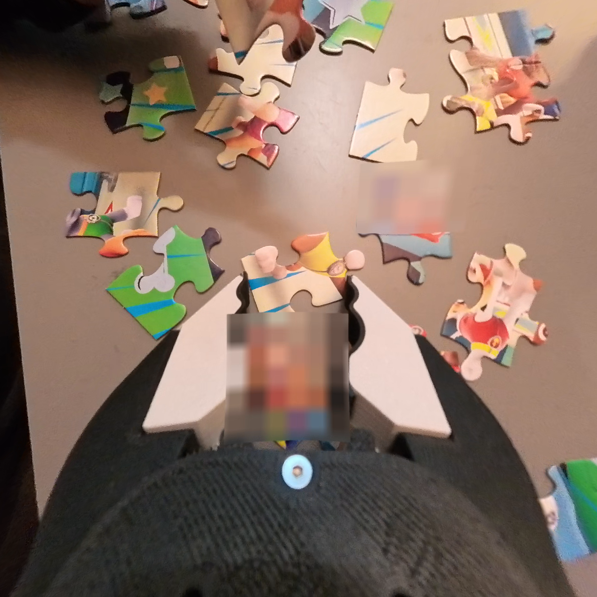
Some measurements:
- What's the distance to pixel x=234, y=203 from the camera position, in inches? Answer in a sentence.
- Pixel x=234, y=203 has a depth from the camera of 6.4 inches.
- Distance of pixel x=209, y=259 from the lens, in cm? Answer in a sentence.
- In this image, the depth of pixel x=209, y=259 is roughly 15.7 centimeters.
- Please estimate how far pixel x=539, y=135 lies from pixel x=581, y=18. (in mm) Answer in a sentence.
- The straight-line distance between pixel x=539, y=135 and pixel x=581, y=18 is 102 millimeters.
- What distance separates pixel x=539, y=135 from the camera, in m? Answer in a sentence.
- Pixel x=539, y=135 is at a depth of 0.169 meters.
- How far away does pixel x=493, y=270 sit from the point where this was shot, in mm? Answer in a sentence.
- The z-distance from the camera to pixel x=493, y=270 is 156 millimeters.
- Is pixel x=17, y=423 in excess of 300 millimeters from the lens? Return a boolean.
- False
